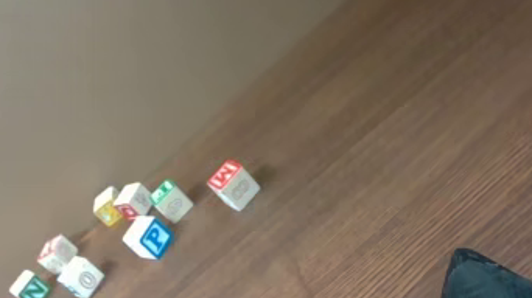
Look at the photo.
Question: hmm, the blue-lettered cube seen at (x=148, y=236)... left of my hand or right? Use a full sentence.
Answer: To center on the blue-lettered cube seen at (x=148, y=236), the arm must translate left.

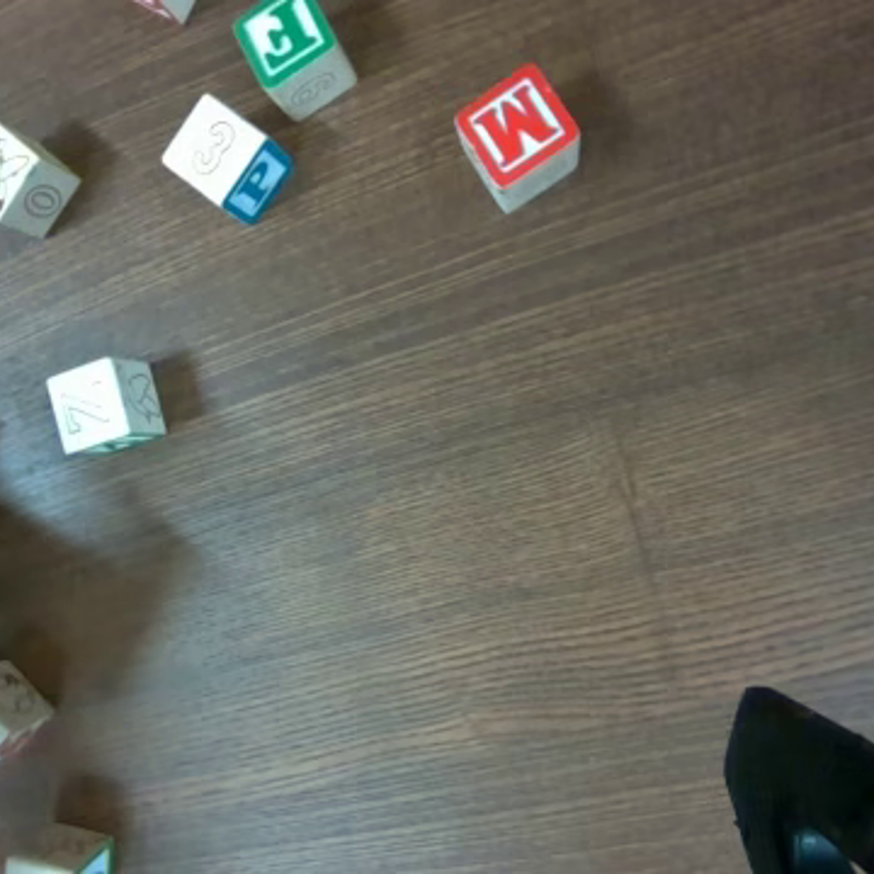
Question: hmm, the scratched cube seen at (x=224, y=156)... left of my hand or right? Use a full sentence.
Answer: To center on the scratched cube seen at (x=224, y=156), the arm must translate left.

